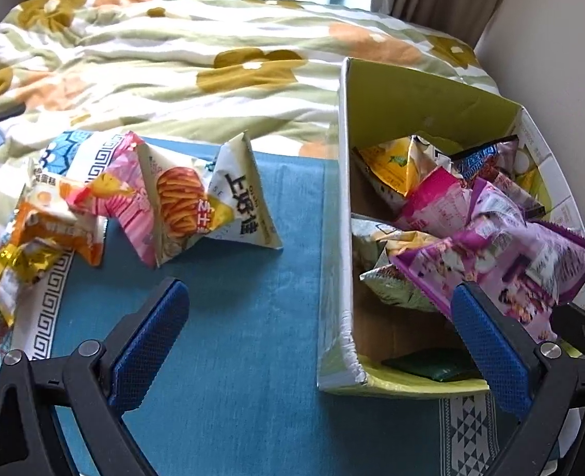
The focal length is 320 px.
Give me the range from the camera to the blue cloth at 239,393.
1: 1.184 m 2: 0.250 m 3: 0.544 m 4: 0.115 m

2

what is distance of the surface at 533,41 to the camera
1: 0.377 m 2: 0.696 m

2

Say the depth of the surface at 186,168.
1: 0.153 m 2: 0.264 m

2

Order the surface at 108,56 and the surface at 382,190 by distance to the camera: which is closest?
1: the surface at 382,190 2: the surface at 108,56

1

